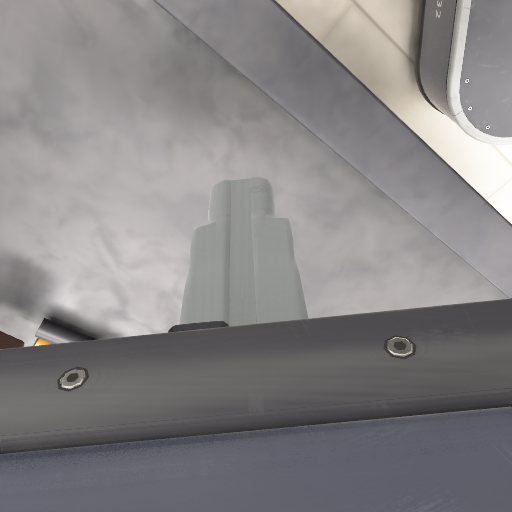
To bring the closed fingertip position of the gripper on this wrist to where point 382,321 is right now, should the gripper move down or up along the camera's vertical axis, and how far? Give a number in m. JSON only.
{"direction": "down", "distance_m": 0.029}

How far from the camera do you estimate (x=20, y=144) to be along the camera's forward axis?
29.0 cm

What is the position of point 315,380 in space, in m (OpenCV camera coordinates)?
(0.009, 0.018, 0.068)

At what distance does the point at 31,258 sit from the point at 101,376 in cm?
29.9

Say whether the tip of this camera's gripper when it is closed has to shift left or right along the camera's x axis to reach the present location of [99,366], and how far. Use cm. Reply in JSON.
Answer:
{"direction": "left", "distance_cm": 2.0}

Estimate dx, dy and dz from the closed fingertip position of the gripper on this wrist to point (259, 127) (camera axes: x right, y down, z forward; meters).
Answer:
(0.006, -0.062, 0.128)

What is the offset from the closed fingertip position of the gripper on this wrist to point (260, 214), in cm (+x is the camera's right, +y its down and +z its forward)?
(0.6, 0.6, -2.8)

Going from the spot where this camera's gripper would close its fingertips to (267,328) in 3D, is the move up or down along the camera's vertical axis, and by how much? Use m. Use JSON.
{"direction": "down", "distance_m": 0.030}

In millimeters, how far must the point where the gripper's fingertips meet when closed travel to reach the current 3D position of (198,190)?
156

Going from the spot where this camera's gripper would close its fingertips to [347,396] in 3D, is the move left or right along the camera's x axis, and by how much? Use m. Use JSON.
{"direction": "right", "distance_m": 0.017}

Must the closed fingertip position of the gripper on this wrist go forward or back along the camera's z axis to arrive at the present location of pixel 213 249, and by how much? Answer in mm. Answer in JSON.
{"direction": "back", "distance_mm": 41}

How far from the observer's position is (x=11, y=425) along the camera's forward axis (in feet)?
0.218

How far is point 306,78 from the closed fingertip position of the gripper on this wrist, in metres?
0.136

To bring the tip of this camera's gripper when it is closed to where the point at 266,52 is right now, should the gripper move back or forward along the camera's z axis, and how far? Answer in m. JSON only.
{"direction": "forward", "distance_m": 0.094}

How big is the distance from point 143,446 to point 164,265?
0.949ft

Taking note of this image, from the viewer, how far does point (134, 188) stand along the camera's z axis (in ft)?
1.017

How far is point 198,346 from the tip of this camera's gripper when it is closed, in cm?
9.3

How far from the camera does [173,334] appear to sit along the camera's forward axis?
0.078 m

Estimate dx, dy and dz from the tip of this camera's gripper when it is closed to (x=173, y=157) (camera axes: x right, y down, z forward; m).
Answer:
(-0.048, -0.045, 0.136)

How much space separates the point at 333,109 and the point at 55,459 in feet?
0.831
